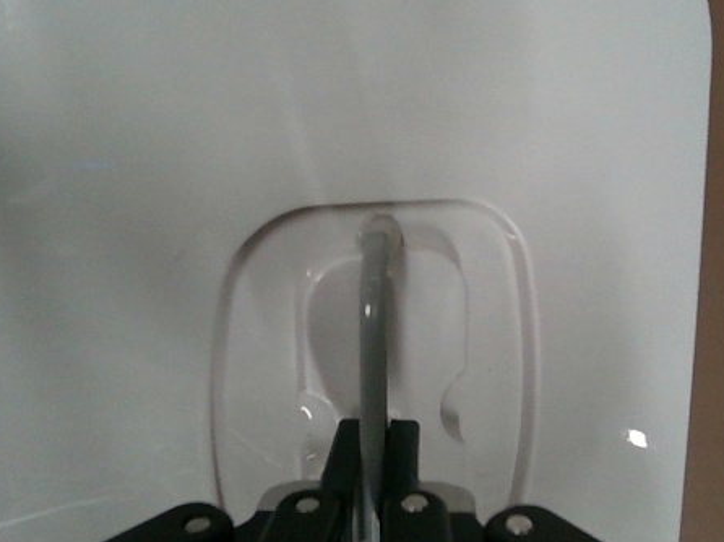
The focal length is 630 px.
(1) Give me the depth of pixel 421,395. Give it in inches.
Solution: 7.9
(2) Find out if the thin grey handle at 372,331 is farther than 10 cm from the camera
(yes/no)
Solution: yes
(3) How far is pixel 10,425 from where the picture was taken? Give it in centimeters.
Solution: 18.0
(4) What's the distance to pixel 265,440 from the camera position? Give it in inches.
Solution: 7.6
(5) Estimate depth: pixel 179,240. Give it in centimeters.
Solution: 18.3
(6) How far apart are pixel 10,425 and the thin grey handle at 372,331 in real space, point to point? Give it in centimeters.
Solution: 10.2
